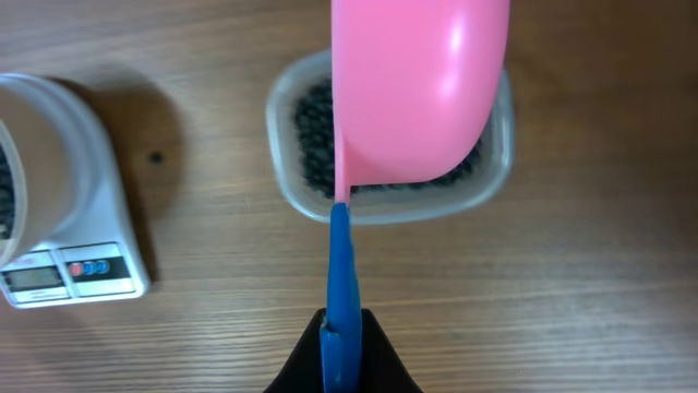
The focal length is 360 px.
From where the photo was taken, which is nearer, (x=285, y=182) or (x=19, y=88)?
(x=285, y=182)

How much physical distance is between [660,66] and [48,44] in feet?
1.714

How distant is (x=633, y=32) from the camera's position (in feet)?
0.893

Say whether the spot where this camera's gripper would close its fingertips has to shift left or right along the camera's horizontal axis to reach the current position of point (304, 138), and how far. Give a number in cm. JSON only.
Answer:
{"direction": "left", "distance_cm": 3.0}

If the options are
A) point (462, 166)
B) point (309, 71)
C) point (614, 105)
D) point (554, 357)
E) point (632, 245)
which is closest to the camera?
point (309, 71)

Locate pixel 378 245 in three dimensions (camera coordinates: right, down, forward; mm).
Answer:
(31, 45, 327)

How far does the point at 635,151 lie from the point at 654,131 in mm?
20

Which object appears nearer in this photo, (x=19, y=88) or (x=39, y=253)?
(x=19, y=88)

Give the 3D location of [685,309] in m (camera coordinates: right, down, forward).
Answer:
(0.300, 0.100, 0.310)

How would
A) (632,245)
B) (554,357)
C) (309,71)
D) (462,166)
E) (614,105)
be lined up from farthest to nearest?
(554,357) → (632,245) → (614,105) → (462,166) → (309,71)

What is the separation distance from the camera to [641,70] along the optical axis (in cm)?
27.7

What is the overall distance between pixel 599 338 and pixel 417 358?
168mm

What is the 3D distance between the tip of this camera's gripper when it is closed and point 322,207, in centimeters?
16.2

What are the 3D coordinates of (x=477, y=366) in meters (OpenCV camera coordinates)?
(0.128, 0.165, 0.341)

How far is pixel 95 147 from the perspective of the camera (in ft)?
1.022

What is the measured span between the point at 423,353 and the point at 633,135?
0.264 m

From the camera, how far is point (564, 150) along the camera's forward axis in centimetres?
29.4

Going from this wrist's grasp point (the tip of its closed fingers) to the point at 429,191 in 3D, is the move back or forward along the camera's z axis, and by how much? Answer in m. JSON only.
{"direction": "forward", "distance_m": 0.167}

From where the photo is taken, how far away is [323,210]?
252 millimetres

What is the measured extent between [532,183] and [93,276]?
0.420 meters

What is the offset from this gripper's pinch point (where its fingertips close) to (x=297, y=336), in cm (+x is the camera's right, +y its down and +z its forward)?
(-4.8, 10.7, 26.0)

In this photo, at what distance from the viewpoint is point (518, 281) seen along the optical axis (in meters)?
0.320

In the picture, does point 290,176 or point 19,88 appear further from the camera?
point 19,88

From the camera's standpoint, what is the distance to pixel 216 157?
0.326 metres

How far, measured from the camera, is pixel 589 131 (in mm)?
289

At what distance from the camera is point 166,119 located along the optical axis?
0.324 meters

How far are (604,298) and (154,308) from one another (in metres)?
0.436
